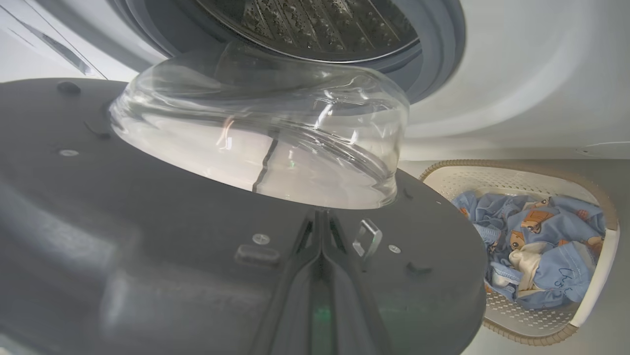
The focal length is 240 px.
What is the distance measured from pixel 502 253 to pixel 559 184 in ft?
0.45

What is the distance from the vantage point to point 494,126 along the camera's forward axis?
31.6 centimetres

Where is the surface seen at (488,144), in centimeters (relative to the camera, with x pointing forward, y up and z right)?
(38.6, 8.4, 28.2)

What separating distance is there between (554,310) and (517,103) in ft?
0.93

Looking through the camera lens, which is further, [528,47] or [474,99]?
[474,99]

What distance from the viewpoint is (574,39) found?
157 mm

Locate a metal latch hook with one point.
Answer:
(366, 237)

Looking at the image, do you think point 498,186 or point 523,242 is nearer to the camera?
point 523,242

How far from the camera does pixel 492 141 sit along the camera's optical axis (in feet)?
1.20

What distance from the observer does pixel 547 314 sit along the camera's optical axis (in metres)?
0.32

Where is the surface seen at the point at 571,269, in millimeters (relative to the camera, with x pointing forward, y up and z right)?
(309, -100, 347)

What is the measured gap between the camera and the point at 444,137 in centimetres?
41.3

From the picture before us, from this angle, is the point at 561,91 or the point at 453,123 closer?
the point at 561,91

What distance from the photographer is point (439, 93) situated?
0.30 m

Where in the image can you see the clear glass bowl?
(260, 132)

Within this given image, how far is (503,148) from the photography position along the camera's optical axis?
1.233 ft

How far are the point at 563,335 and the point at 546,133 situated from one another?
0.27 m

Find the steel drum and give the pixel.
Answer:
(320, 25)

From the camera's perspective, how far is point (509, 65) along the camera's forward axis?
213mm

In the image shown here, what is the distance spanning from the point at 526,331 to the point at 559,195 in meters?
0.23
